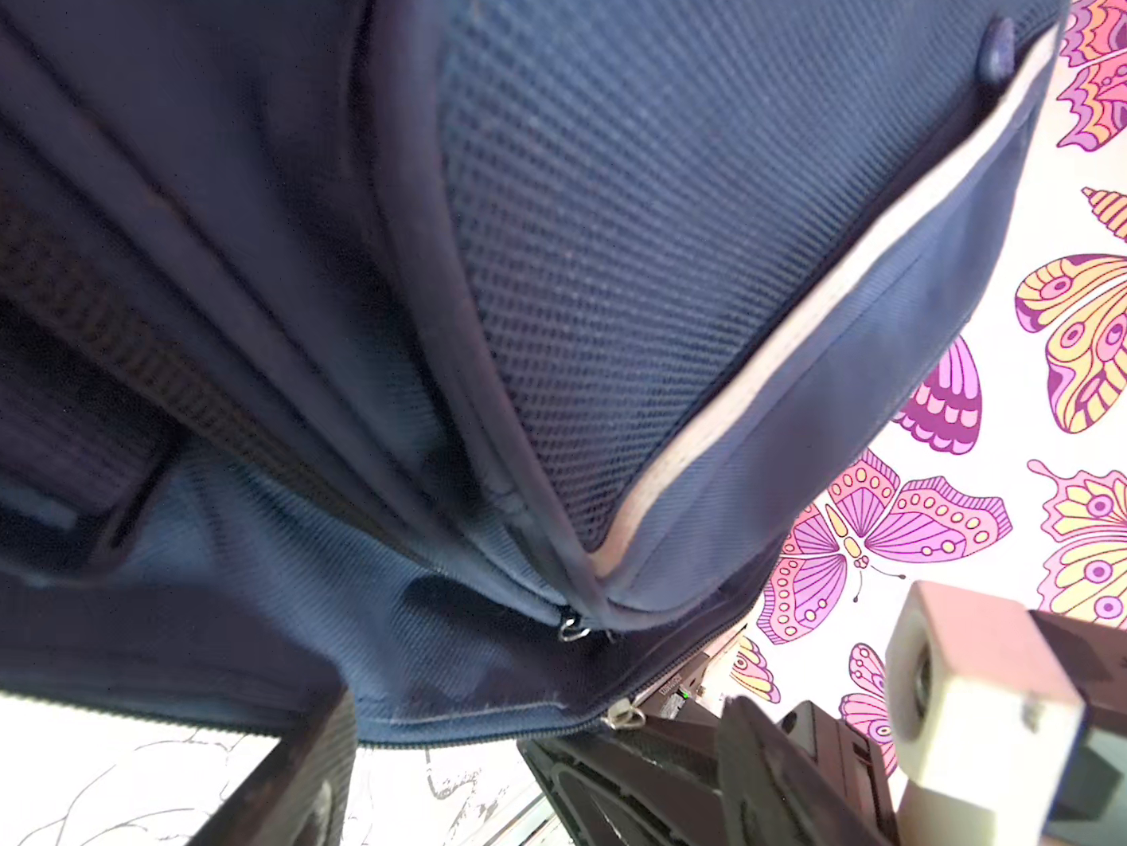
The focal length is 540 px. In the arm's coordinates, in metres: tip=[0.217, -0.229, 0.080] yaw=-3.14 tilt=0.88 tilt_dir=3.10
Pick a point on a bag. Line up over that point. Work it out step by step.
Bag: at (223, 317)
Spot straight below the gripper: (426, 644)
Gap right in the image ≈ -0.025 m
Gap up in the image ≈ 0.072 m
Image right, in the arm's axes = (cos(yaw), sin(yaw)) = (cos(-3.14), sin(-3.14)) = (-1.000, -0.002)
Image up, in the arm's axes = (-sin(yaw), cos(yaw)) = (0.002, -1.000)
Move = gap right × image right + gap up × image up = -0.025 × (-1.000, -0.002) + 0.072 × (0.002, -1.000) = (0.025, -0.072) m
New position = tip + move = (0.217, -0.229) + (0.025, -0.072) = (0.242, -0.301) m
Distance to move = √(0.025² + (-0.072)²) = 0.076 m
Lined up before the move (within 0.02 m)? 0.076 ≥ 0.02, so no
